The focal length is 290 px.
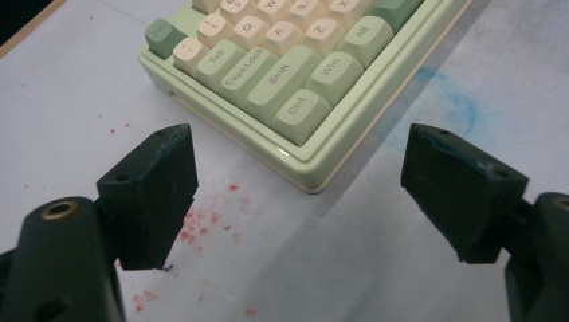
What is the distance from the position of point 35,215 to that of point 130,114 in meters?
0.15

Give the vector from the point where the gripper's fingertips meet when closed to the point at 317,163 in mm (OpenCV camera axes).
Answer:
(8, 5, 11)

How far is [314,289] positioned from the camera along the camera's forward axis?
116mm

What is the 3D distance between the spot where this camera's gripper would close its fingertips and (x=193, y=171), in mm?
38

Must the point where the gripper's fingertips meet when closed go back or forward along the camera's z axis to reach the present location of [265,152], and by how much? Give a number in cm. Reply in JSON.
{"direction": "forward", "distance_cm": 2.2}

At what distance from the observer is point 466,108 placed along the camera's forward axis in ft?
0.43

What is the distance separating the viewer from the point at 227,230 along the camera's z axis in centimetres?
13.9

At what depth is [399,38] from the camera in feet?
0.43

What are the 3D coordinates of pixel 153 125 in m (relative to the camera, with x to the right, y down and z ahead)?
(-0.085, -0.023, 0.188)

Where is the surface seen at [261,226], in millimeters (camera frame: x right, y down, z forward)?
(-11, 30, 135)

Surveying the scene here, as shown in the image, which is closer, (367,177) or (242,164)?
(367,177)

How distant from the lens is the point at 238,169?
0.15 metres

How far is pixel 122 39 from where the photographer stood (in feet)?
0.82

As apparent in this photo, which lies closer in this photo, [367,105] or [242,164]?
[367,105]

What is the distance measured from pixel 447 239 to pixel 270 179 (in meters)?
0.08

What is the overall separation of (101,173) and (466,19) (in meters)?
0.23

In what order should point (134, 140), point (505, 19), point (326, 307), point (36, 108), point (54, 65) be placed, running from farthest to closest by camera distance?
point (54, 65), point (36, 108), point (134, 140), point (505, 19), point (326, 307)

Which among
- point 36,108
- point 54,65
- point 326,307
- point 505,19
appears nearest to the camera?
point 326,307

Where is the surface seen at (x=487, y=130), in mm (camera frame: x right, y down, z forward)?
(86, -13, 123)

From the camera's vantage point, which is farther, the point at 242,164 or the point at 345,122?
the point at 242,164

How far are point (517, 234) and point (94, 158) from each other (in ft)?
0.72

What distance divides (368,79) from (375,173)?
0.135 ft

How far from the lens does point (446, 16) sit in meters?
0.14

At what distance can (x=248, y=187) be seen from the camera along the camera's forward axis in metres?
0.15

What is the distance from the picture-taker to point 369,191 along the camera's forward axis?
0.415ft

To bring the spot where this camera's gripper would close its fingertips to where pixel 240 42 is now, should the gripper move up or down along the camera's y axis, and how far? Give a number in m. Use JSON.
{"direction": "up", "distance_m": 0.058}

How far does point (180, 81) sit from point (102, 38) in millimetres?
165
